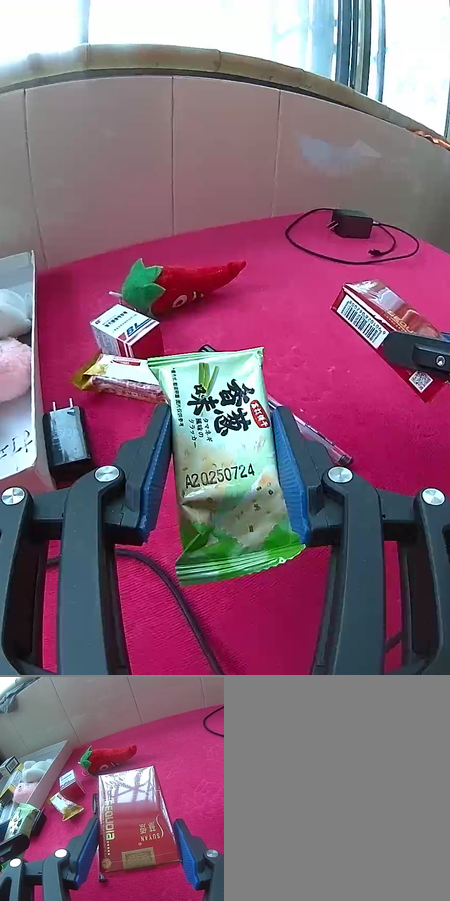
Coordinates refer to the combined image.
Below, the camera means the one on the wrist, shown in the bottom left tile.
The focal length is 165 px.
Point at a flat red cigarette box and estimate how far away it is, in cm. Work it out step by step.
Position in the image: (133, 811)
Opposite edges: (99, 825), (168, 813)
Apparent size = √((168 − 99)² + (825 − 813)²) = 70 px
Real size ≈ 4.9 cm
Depth = focal length × real size ÷ apparent size = 165 × 4.9 ÷ 70 = 11.6 cm
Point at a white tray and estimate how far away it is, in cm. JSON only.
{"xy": [58, 755], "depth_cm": 37.5}
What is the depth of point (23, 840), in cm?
12.9
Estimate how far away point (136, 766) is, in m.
0.303
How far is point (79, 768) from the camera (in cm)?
36.7
